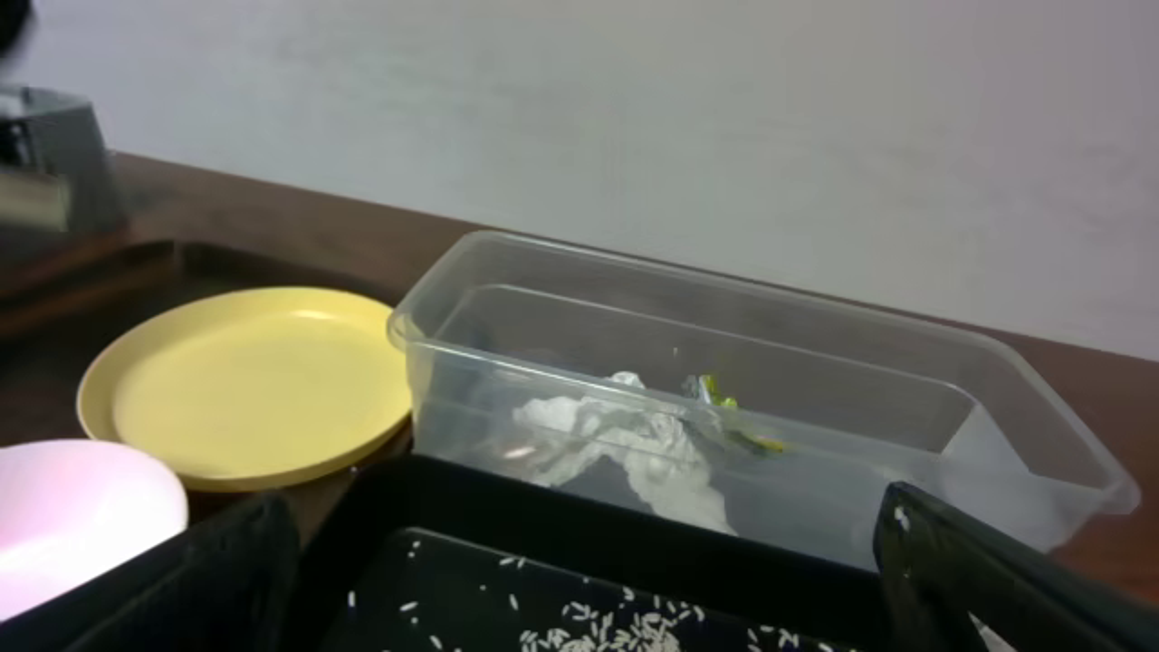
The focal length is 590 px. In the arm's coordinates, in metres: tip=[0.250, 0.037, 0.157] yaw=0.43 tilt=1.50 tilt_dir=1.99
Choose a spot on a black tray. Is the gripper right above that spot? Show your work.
Black tray: at (431, 518)
Where the gripper would land: below the picture
Offset right in the picture ~ -0.052 m
Offset up in the picture ~ 0.134 m
Picture right, in the arm's axes = (cos(yaw), sin(yaw)) = (cos(0.43), sin(0.43)) = (0.909, 0.417)
Picture up, in the arm's axes = (-sin(yaw), cos(yaw)) = (-0.417, 0.909)
Move = offset right * picture right + offset up * picture up = -0.052 * (0.909, 0.417) + 0.134 * (-0.417, 0.909) = (-0.103, 0.100) m
Goal = tip + move = (0.250, 0.037) + (-0.103, 0.100) = (0.147, 0.137) m
Distance to move = sqrt((-0.103)**2 + 0.100**2) = 0.144 m
Lined up (within 0.02 m)? 0.144 >= 0.02, so no
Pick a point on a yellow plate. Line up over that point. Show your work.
Yellow plate: at (250, 386)
Where the gripper would land: below the picture
Offset right in the picture ~ -0.181 m
Offset up in the picture ~ 0.223 m
Picture right, in the arm's axes = (cos(yaw), sin(yaw)) = (cos(0.43), sin(0.43)) = (0.909, 0.417)
Picture up, in the arm's axes = (-sin(yaw), cos(yaw)) = (-0.417, 0.909)
Move = offset right * picture right + offset up * picture up = -0.181 * (0.909, 0.417) + 0.223 * (-0.417, 0.909) = (-0.258, 0.127) m
Goal = tip + move = (0.250, 0.037) + (-0.258, 0.127) = (-0.008, 0.164) m
Distance to move = sqrt((-0.258)**2 + 0.127**2) = 0.288 m
Lined up already (within 0.02 m)? 0.288 >= 0.02, so no
